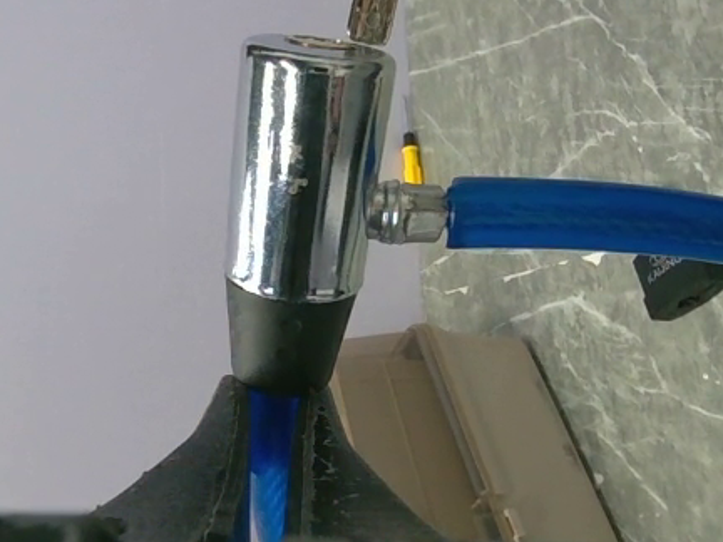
Q1. Need depth of the surface at (690, 350) from the camera. Tell me briefly.
A1. The camera is 50.8 cm from the surface at (690, 350).

Q2. Between the surface at (266, 106) and the surface at (184, 179), which is nearer the lens? Tell me briefly.
A2. That would be the surface at (266, 106).

Q3. Along the viewing direction, how far away is the surface at (59, 246)? Tell me briefly.
A3. It's about 69.8 cm away.

Q4. If you stretched a string from the surface at (335, 119) straight to the surface at (59, 246), how long would it be? Tell me briefly.
A4. I get 65.7 cm.

Q5. Pick the nearer of the surface at (352, 375) and the surface at (335, 119). Tell me briefly.
A5. The surface at (335, 119) is in front.

Q6. What distance separates the surface at (81, 112) from the camera? Tell me briefly.
A6. That's 72.6 cm.

